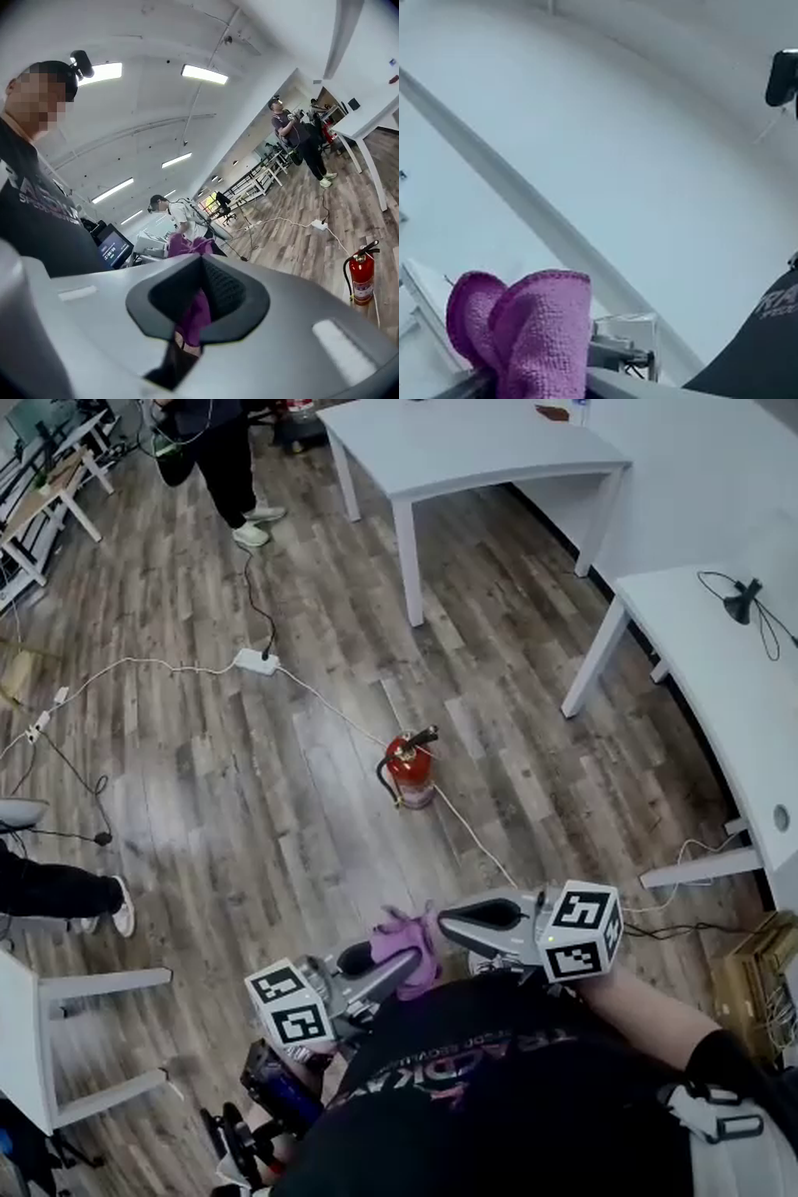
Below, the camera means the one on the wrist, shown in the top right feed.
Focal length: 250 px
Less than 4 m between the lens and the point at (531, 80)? yes
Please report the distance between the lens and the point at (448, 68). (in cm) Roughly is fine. 190
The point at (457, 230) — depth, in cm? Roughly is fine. 139
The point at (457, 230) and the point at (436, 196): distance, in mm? 308
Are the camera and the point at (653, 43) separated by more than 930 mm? yes
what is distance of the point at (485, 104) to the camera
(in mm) 1738
